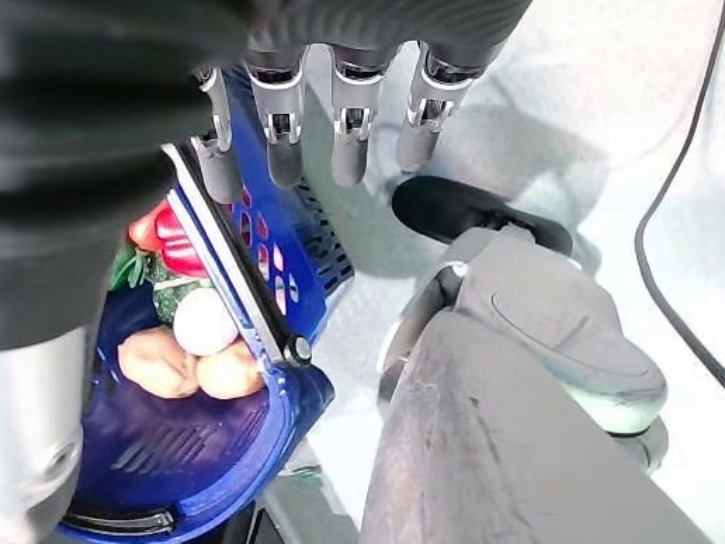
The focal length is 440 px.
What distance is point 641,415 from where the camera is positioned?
0.176m

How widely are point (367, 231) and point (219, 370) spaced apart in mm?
287

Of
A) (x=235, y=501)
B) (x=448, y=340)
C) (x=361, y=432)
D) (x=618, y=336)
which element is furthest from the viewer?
(x=361, y=432)

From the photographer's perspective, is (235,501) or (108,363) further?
(108,363)

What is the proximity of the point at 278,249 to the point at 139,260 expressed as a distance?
0.657 ft

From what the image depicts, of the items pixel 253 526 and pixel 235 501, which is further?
pixel 253 526

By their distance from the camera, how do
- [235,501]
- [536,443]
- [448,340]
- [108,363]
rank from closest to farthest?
[536,443] < [448,340] < [235,501] < [108,363]

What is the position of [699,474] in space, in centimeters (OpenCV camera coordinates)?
(42.5, 25.9, 62.7)

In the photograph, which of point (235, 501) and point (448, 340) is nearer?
point (448, 340)

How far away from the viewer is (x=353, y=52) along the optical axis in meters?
0.137

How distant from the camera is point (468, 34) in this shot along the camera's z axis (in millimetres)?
101

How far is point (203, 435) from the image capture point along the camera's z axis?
44.0 cm

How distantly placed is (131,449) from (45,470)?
0.440 meters

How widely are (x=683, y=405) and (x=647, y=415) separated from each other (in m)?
0.533

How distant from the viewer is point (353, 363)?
0.696 metres

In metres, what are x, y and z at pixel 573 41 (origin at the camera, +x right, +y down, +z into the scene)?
(0.225, -0.250, 0.536)

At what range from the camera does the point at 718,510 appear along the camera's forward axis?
634 millimetres

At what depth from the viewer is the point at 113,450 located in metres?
0.424

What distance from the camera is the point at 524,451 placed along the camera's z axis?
0.116m

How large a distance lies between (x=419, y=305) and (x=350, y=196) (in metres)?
0.411

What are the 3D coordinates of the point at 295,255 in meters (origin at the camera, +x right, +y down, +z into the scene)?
(-0.060, -0.015, 0.390)

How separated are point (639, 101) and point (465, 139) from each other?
0.588 ft

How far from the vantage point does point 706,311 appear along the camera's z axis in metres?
0.578
